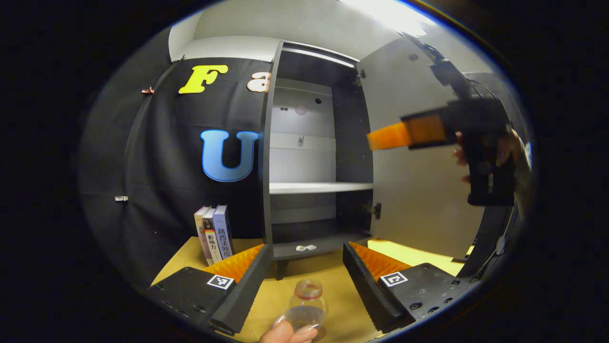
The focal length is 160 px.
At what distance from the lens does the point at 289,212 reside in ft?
2.13

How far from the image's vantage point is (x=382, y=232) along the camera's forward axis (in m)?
0.41

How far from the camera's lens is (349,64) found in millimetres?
476

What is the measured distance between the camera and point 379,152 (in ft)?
1.48

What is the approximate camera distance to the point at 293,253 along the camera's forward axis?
0.37 m

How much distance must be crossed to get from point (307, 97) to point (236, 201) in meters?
0.71

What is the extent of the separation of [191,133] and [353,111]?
2.641 ft

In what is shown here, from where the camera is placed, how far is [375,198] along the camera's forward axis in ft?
1.53

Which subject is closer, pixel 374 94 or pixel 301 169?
pixel 374 94

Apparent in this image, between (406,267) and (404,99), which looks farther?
(404,99)

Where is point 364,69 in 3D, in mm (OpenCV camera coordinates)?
(255, -486, 446)

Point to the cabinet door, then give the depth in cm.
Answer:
(418,186), 31.2 cm

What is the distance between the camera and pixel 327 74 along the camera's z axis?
23.11 inches

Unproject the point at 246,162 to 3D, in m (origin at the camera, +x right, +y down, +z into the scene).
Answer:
(-0.288, -0.063, 0.737)

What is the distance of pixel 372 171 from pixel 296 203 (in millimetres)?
357

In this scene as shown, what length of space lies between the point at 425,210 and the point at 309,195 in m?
0.48

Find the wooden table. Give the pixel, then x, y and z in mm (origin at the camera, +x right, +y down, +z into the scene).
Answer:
(333, 278), at (100, 381, 369)

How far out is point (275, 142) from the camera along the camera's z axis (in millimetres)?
643

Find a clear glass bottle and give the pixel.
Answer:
(307, 305)
